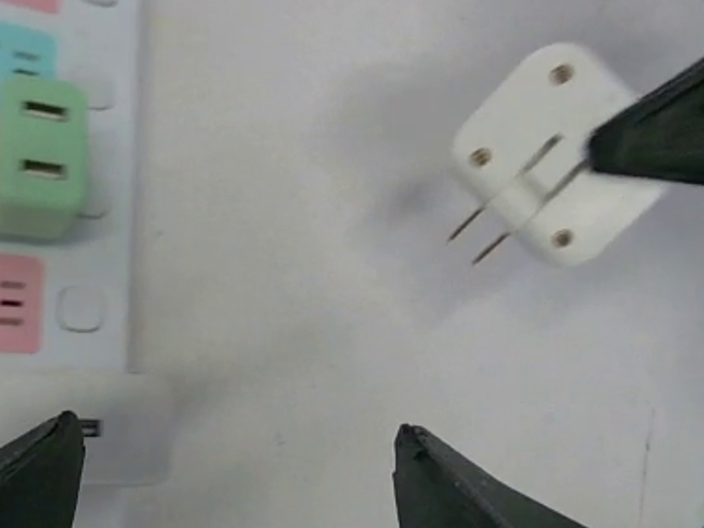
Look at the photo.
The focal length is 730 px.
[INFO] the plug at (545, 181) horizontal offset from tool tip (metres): right by 0.102
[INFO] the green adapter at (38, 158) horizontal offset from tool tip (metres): left by 0.064
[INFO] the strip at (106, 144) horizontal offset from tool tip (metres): left by 0.055
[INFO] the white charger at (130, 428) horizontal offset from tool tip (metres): left by 0.033
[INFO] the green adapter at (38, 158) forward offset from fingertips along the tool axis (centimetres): 10.1
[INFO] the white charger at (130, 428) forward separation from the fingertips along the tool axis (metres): 0.033
